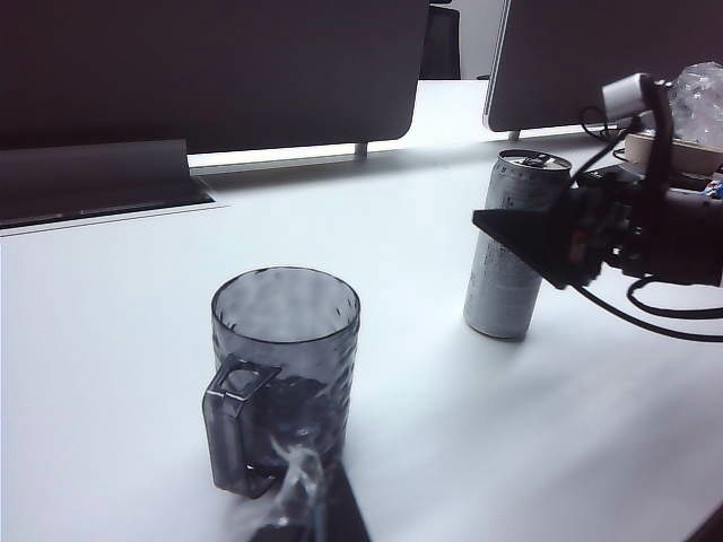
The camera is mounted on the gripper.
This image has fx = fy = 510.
lateral correction for the cup at (285, 321): left
fingertip plane to the cup at (285, 321) (centimeters): 19.3
